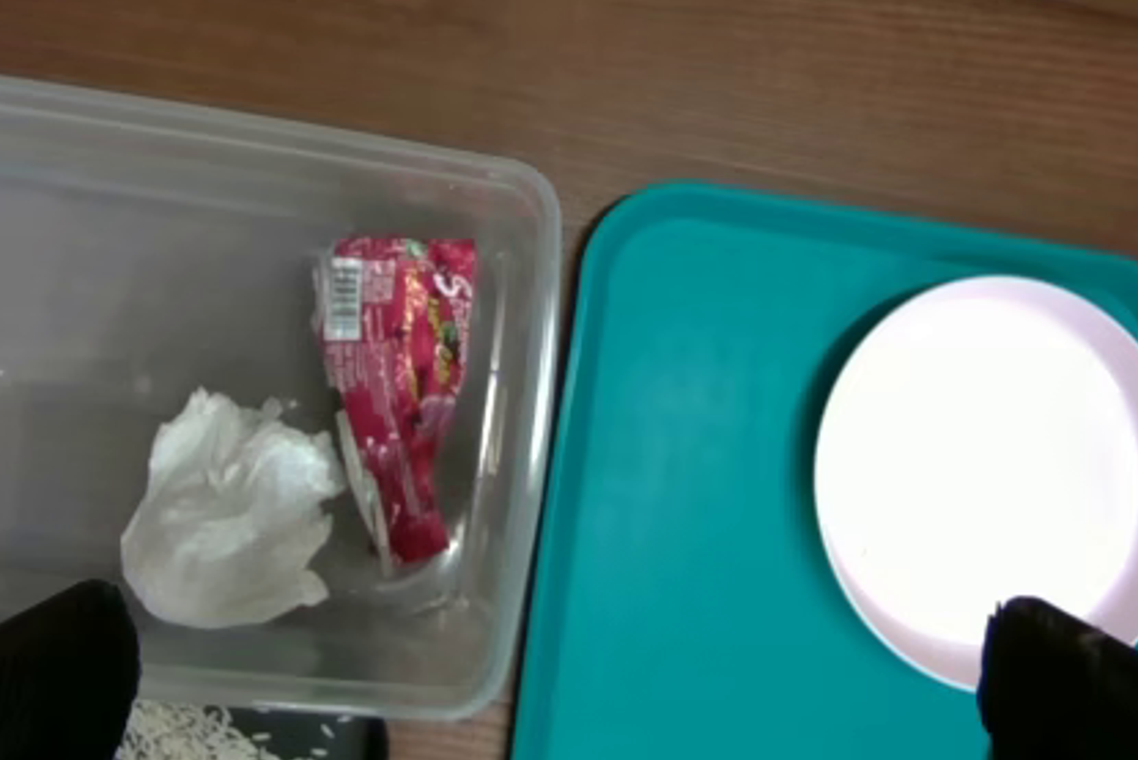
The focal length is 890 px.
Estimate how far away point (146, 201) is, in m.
0.39
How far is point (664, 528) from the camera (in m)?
0.40
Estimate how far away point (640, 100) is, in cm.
42.5
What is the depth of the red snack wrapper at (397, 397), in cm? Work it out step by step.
Physical size ~ 12.8 cm
Edges: (397, 240), (397, 561)
Size in the image = 561 - 240 = 321 px
Distance = focal length * physical size / size in the image = 890 * 12.8 / 321 = 35.5 cm
